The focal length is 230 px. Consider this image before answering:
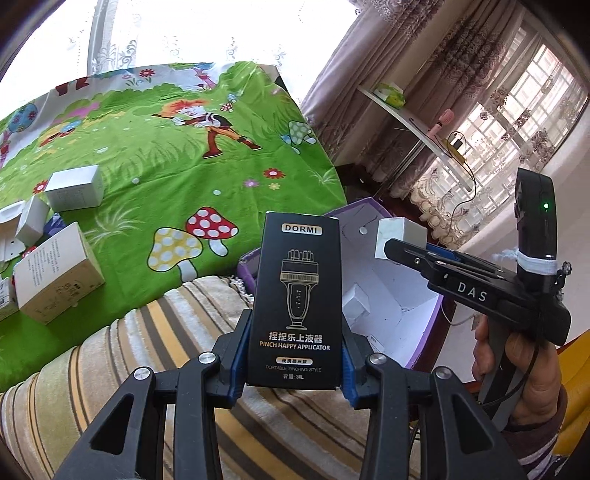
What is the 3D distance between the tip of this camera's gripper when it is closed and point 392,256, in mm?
109

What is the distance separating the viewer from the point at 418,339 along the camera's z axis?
30.3 cm

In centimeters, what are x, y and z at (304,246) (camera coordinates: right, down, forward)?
(0.6, -0.4, 10.5)

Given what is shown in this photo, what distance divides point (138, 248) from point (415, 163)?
1.678 metres

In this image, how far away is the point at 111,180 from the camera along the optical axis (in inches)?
9.09

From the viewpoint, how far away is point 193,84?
1.424ft

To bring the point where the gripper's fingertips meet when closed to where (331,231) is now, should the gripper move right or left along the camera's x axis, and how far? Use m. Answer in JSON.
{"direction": "right", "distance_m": 0.020}

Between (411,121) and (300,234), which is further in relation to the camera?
(411,121)

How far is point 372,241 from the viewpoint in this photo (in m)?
0.456

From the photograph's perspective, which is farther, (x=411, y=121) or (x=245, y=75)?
(x=411, y=121)

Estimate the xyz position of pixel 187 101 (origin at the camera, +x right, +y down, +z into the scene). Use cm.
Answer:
(-24.3, -35.9, 40.3)

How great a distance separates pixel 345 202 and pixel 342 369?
1.126 ft

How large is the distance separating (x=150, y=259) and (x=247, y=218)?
13.2 centimetres

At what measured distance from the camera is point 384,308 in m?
0.433

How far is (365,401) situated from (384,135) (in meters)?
1.733

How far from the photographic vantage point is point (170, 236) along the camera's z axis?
0.758ft

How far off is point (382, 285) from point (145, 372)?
0.475m

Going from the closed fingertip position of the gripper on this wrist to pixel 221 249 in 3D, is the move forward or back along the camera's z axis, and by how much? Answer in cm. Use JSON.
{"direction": "forward", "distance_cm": 11.7}

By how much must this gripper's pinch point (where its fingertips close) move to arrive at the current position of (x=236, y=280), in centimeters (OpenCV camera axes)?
(-5.8, -0.8, 10.7)

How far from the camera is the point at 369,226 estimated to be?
0.446m

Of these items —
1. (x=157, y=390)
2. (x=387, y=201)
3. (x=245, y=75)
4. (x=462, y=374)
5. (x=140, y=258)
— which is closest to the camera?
(x=157, y=390)

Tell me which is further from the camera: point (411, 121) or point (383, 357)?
point (411, 121)

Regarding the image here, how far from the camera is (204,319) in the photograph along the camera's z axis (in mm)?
152

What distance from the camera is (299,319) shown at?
0.090 m

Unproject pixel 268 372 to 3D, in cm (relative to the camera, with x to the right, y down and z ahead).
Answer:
(-0.9, 4.5, 8.0)

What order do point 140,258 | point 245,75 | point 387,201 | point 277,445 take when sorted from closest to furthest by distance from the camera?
point 277,445 < point 140,258 < point 245,75 < point 387,201

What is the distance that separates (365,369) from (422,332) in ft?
1.024
